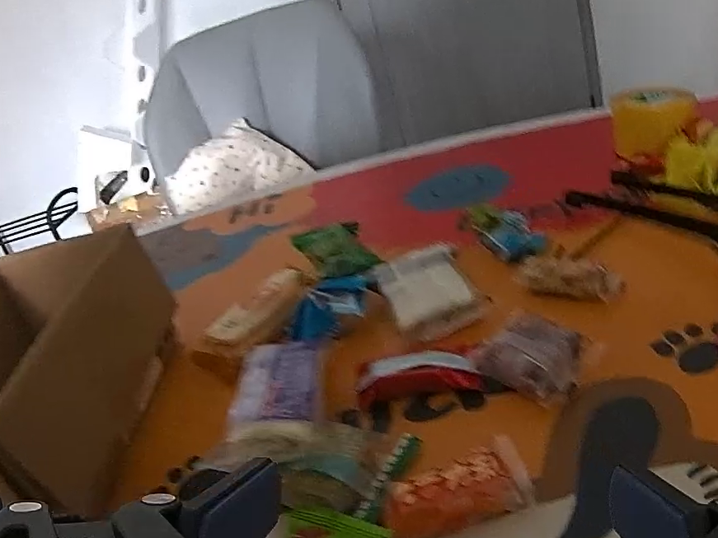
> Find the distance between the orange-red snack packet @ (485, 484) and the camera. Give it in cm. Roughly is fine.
Roughly 26 centimeters.
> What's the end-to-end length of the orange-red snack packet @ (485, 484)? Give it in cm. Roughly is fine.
I'd say 7 centimeters.
